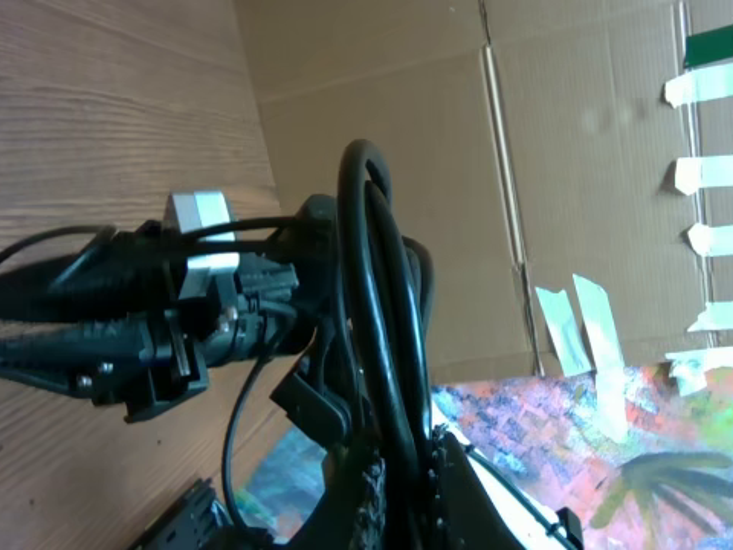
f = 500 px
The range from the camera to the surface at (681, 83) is 73 cm.
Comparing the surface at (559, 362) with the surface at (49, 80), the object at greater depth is the surface at (559, 362).
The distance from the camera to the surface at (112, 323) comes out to 26 cm.
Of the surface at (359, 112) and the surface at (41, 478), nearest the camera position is the surface at (41, 478).
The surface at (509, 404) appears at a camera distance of 93 cm.
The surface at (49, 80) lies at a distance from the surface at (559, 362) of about 85 cm.
